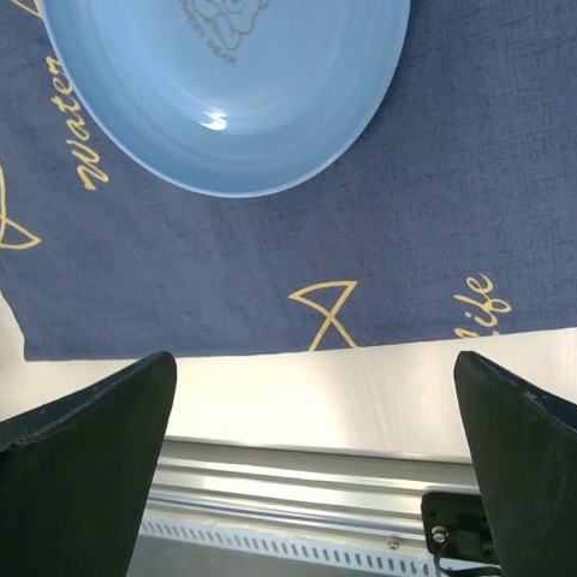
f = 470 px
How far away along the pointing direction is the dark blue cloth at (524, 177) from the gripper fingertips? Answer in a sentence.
Only counting the approach direction, the dark blue cloth is forward of the fingertip plane by 12.5 cm.
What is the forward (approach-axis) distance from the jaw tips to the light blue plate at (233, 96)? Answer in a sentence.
The approach depth from the fingertips to the light blue plate is about 17.8 cm.
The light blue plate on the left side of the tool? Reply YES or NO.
YES.
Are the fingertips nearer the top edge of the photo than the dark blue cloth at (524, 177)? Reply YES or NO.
NO.
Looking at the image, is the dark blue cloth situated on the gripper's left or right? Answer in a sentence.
Aligning the TCP with the dark blue cloth requires a shift to the right.
